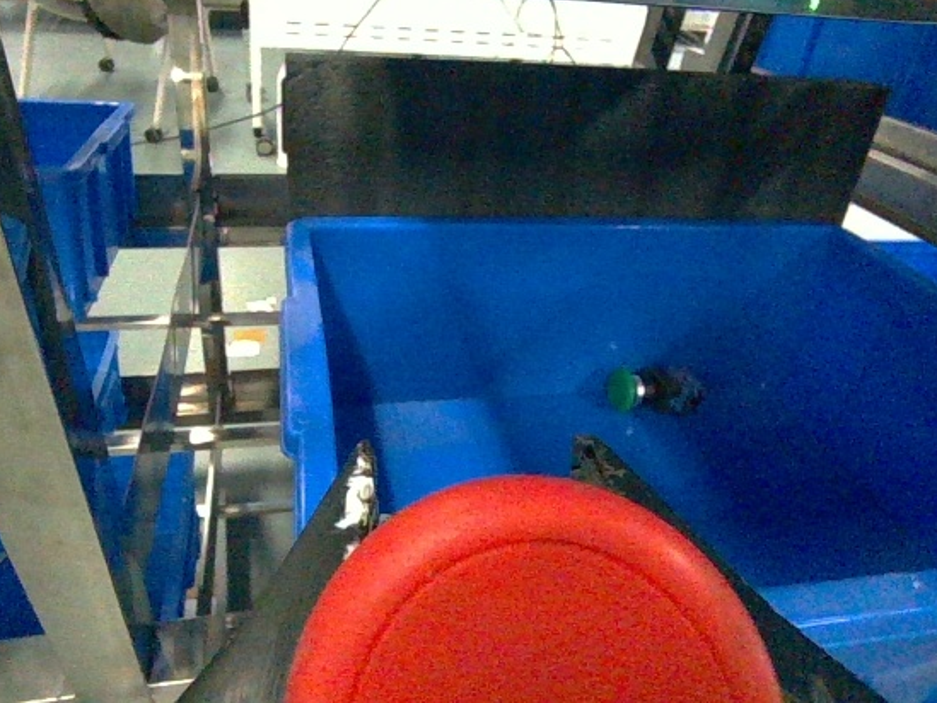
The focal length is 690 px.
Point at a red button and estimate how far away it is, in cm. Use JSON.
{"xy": [529, 610], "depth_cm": 5.9}
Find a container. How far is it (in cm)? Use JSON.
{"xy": [302, 362], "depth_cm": 35.7}
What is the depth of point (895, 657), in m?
0.29
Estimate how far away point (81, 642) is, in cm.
33.2
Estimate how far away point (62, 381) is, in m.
0.24
